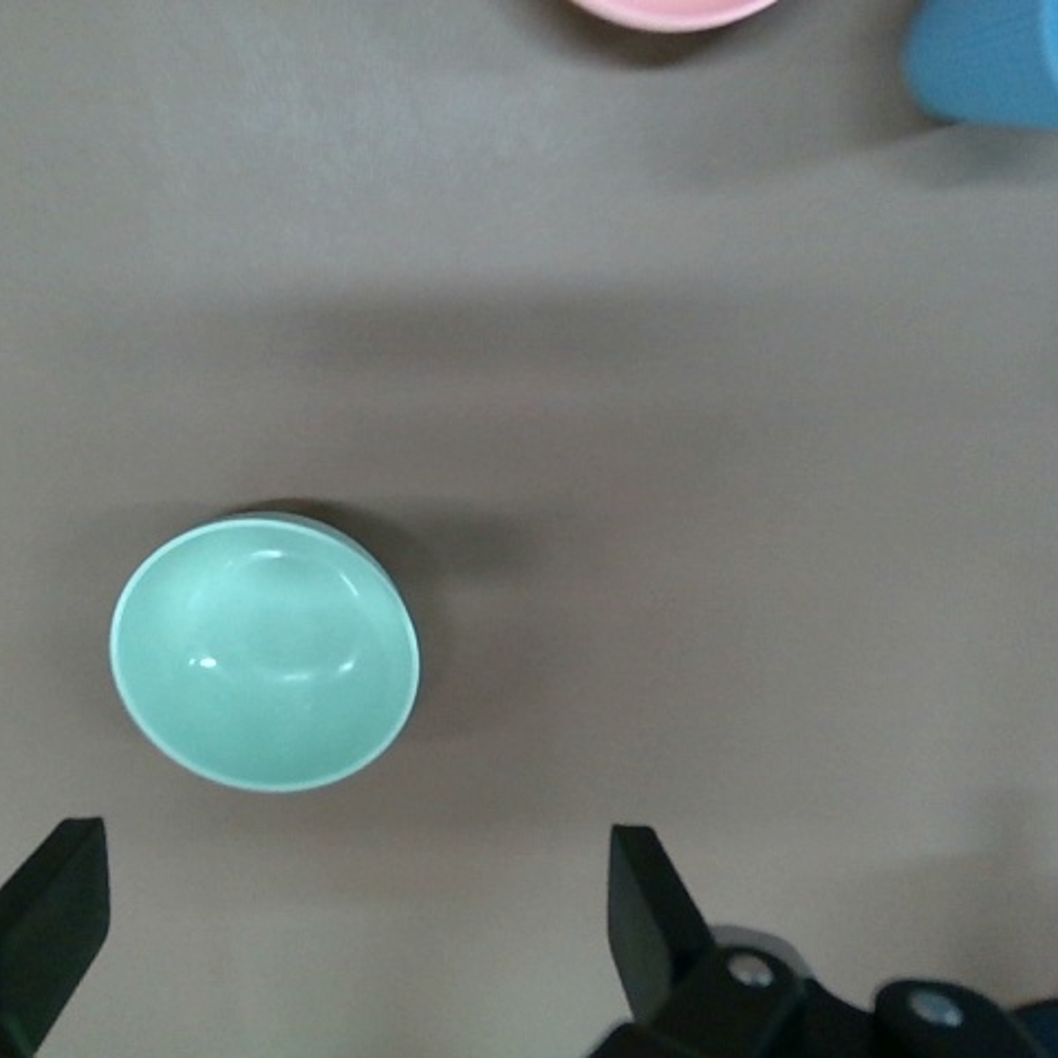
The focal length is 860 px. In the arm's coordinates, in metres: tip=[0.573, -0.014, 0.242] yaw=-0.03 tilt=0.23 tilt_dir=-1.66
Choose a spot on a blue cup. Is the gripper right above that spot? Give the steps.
Blue cup: pixel (1037, 65)
Where the gripper would land: (400, 481)
Gap right in the picture ≈ 0.194 m
Gap up in the picture ≈ 0.157 m
Picture right, in the arm's axes = (cos(yaw), sin(yaw)) = (cos(-0.03), sin(-0.03)) = (1.000, -0.030)
Picture up, in the arm's axes = (-sin(yaw), cos(yaw)) = (0.030, 1.000)
Move = gap right · picture right + gap up · picture up = 0.194 · (1.000, -0.030) + 0.157 · (0.030, 1.000) = (0.199, 0.151) m
Target = tip + move = (0.573, -0.014) + (0.199, 0.151) = (0.772, 0.137) m
Distance to move = √(0.199² + 0.151²) = 0.250 m
Lined up (within 0.02 m)? 0.250 ≥ 0.02, so no
